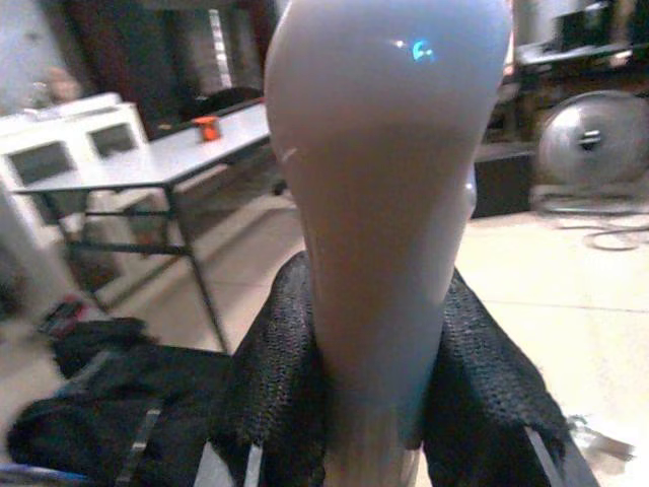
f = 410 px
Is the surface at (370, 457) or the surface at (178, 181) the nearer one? surface at (370, 457)
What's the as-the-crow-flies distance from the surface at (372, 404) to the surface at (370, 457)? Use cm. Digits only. 1.3
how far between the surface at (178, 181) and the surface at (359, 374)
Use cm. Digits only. 106.3
